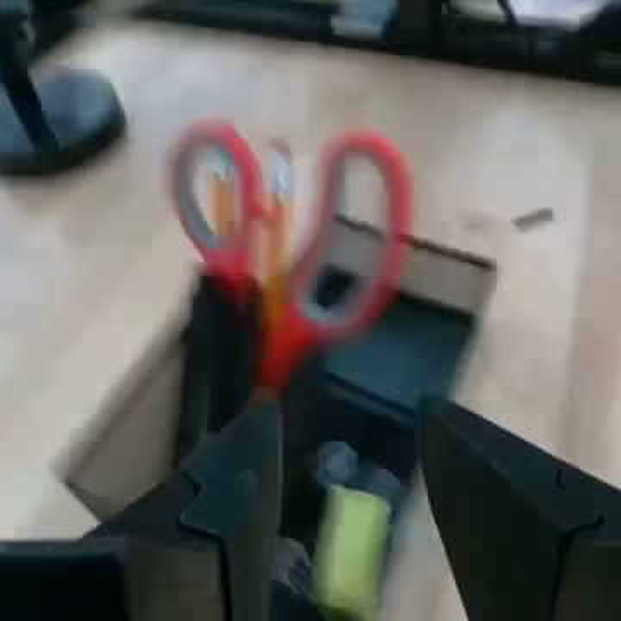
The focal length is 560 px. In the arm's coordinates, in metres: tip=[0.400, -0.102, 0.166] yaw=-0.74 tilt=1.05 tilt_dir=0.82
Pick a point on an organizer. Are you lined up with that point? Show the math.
Organizer: pixel (394, 364)
Going straight down, the gripper lands at: (316, 619)
Error right in the image ≈ 0.048 m
Error up in the image ≈ 0.132 m
Image right, in the arm's axes = (cos(yaw), sin(yaw)) = (cos(-0.74), sin(-0.74)) = (0.738, -0.674)
Image up, in the arm's axes = (-sin(yaw), cos(yaw)) = (0.674, 0.738)
Move = error right × image right + error up × image up = 0.048 × (0.738, -0.674) + 0.132 × (0.674, 0.738) = (0.124, 0.065) m
New position = tip + move = (0.400, -0.102) + (0.124, 0.065) = (0.524, -0.037) m
Distance to move = √(0.124² + 0.065²) = 0.140 m
Lined up (within 0.02 m)? 0.140 ≥ 0.02, so no
